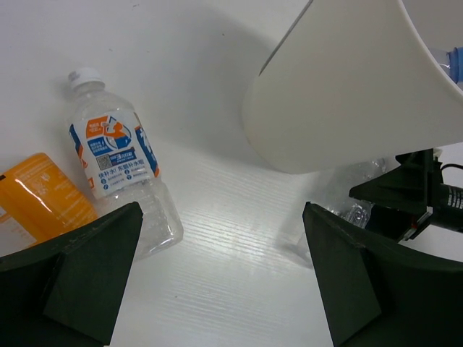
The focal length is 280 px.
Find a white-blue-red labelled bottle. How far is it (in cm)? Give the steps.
Position in the image: (116, 155)
Edges: (80, 68), (153, 252)
Span in pixels = sqrt((153 - 80)^2 + (252 - 68)^2) = 198 px
Actual span: about 19.0 cm
Distance from the camera = focal length * actual span / span in pixels = 280 * 19.0 / 198 = 26.9 cm
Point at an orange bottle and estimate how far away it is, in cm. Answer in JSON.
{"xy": [44, 199], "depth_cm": 22.5}
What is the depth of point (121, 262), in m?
0.124
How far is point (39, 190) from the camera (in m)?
0.223
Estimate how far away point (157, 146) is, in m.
0.329
